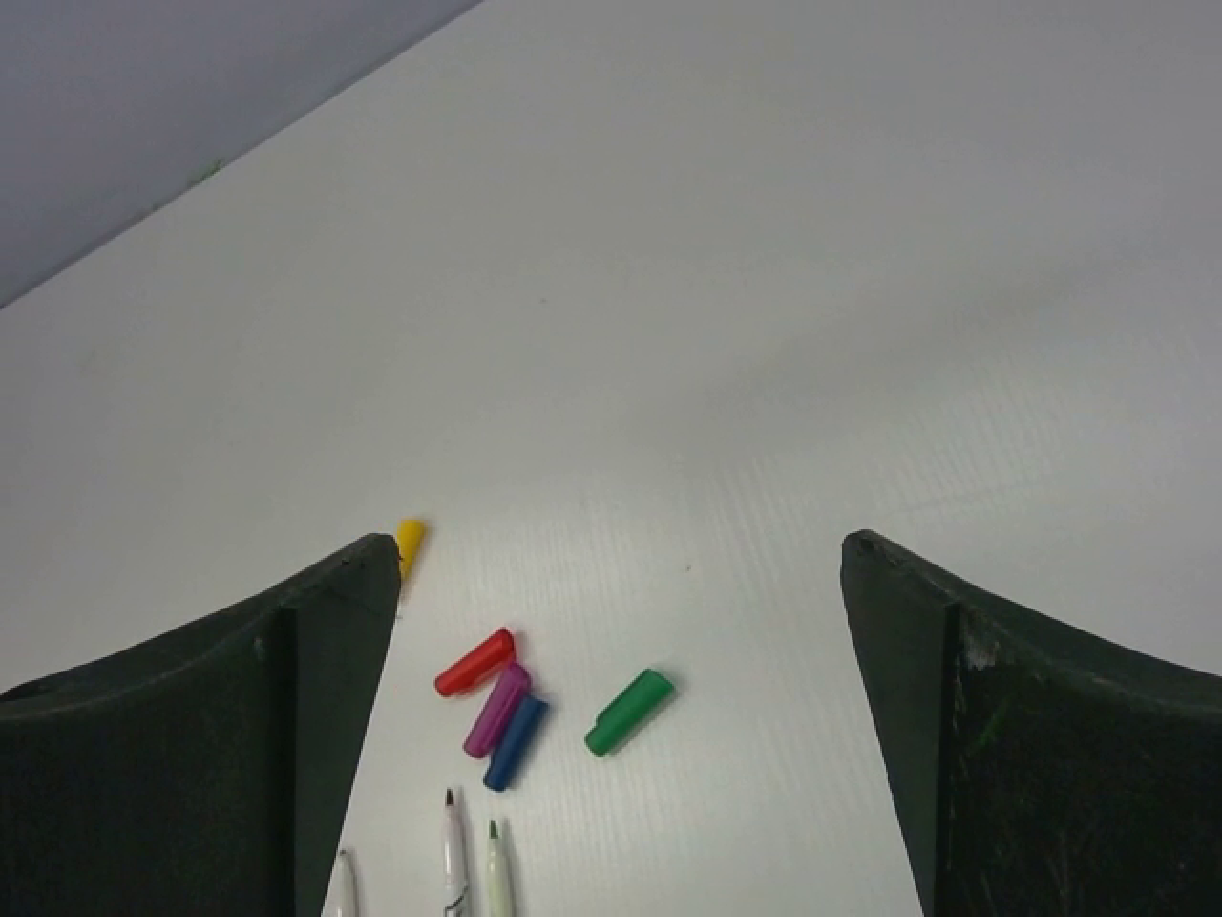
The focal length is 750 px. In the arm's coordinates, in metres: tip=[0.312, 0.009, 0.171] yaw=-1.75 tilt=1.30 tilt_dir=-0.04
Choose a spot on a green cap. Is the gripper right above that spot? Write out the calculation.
Green cap: pixel (652, 688)
Where the gripper would land: (808, 648)
Error right in the picture ≈ -0.060 m
Error up in the picture ≈ -0.013 m
Picture right, in the arm's axes = (cos(yaw), sin(yaw)) = (cos(-1.75), sin(-1.75)) = (-0.178, -0.984)
Picture up, in the arm's axes = (-sin(yaw), cos(yaw)) = (0.984, -0.178)
Move = error right × picture right + error up × picture up = -0.060 × (-0.178, -0.984) + (-0.013) × (0.984, -0.178) = (-0.002, 0.061) m
New position = tip + move = (0.312, 0.009) + (-0.002, 0.061) = (0.310, 0.070) m
Distance to move = √((-0.002)² + 0.061²) = 0.061 m
Lined up (within 0.02 m)? 0.061 ≥ 0.02, so no
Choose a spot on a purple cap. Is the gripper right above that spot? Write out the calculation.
Purple cap: pixel (510, 688)
Where the gripper would land: (808, 648)
Error right in the picture ≈ -0.124 m
Error up in the picture ≈ -0.010 m
Picture right, in the arm's axes = (cos(yaw), sin(yaw)) = (cos(-1.75), sin(-1.75)) = (-0.178, -0.984)
Picture up, in the arm's axes = (-sin(yaw), cos(yaw)) = (0.984, -0.178)
Move = error right × picture right + error up × picture up = -0.124 × (-0.178, -0.984) + (-0.010) × (0.984, -0.178) = (0.012, 0.124) m
New position = tip + move = (0.312, 0.009) + (0.012, 0.124) = (0.324, 0.133) m
Distance to move = √(0.012² + 0.124²) = 0.125 m
Lined up (within 0.02 m)? 0.125 ≥ 0.02, so no
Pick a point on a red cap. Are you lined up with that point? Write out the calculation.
Red cap: pixel (478, 667)
Where the gripper would land: (808, 648)
Error right in the picture ≈ -0.143 m
Error up in the picture ≈ -0.001 m
Picture right, in the arm's axes = (cos(yaw), sin(yaw)) = (cos(-1.75), sin(-1.75)) = (-0.178, -0.984)
Picture up, in the arm's axes = (-sin(yaw), cos(yaw)) = (0.984, -0.178)
Move = error right × picture right + error up × picture up = -0.143 × (-0.178, -0.984) + (-0.001) × (0.984, -0.178) = (0.024, 0.141) m
New position = tip + move = (0.312, 0.009) + (0.024, 0.141) = (0.336, 0.150) m
Distance to move = √(0.024² + 0.141²) = 0.143 m
Lined up (within 0.02 m)? 0.143 ≥ 0.02, so no
